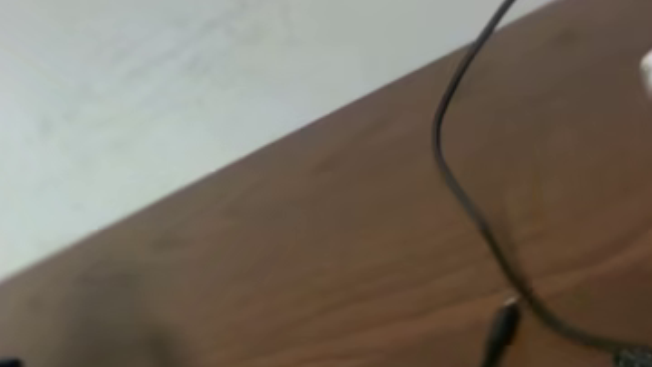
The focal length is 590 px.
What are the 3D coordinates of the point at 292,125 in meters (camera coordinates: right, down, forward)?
(-0.037, -0.062, 0.636)

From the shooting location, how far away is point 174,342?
44.0 centimetres

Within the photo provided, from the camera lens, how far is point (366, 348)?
337mm

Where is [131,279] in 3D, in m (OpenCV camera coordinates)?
(-0.191, 0.094, 0.563)

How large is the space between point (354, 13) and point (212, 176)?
23.7 centimetres

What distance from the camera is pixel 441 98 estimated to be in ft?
1.715

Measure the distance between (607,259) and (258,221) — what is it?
0.300 metres

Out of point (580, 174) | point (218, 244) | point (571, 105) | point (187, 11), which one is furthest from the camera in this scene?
point (187, 11)

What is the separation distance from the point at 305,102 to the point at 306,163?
0.293 ft

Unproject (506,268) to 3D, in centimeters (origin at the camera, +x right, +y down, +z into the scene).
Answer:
(9.9, 4.7, 32.9)

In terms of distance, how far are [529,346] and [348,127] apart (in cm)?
33.1

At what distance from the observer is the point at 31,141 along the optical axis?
0.653 metres

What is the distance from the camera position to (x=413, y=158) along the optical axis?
1.544ft

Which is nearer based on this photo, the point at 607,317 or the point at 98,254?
the point at 607,317

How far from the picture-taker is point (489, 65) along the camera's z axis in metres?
0.525

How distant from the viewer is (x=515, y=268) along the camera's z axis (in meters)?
0.327

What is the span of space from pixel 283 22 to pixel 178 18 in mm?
104

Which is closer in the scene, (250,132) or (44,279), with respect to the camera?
(250,132)

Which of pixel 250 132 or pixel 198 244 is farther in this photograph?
pixel 250 132

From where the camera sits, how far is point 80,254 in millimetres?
692

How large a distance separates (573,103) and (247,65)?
0.318 m

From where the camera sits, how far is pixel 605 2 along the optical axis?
1.662 feet

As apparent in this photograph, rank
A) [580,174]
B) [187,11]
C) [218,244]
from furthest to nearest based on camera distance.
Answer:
[187,11] > [218,244] > [580,174]
